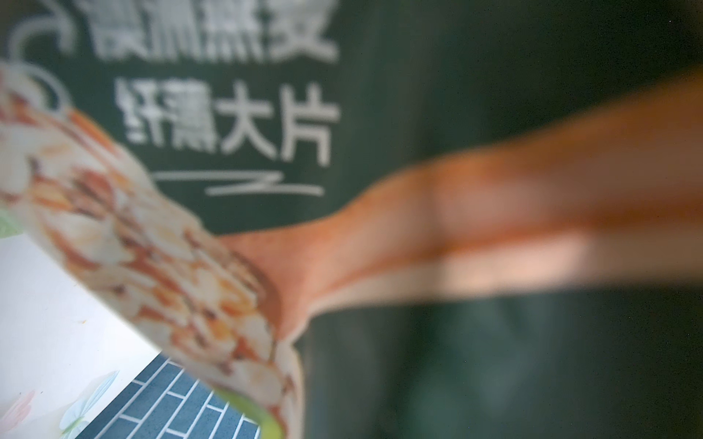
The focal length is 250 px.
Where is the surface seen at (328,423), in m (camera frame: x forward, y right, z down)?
(0.076, -0.008, 0.057)

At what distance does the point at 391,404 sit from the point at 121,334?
484 mm

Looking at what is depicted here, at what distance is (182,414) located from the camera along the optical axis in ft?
1.70

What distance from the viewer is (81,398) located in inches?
13.53

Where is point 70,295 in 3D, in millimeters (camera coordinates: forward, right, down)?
(250, -290, 64)

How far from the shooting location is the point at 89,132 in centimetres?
6.2

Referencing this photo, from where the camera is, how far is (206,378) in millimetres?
97

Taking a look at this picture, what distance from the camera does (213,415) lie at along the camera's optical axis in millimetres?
542

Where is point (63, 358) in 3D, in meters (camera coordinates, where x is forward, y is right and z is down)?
(0.279, -0.331, 0.138)

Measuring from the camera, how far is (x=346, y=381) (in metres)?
0.08

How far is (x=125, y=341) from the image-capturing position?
38.9 cm

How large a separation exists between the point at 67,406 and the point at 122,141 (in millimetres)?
473

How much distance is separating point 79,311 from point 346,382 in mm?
362

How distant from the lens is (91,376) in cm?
34.4

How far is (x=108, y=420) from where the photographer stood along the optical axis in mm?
454
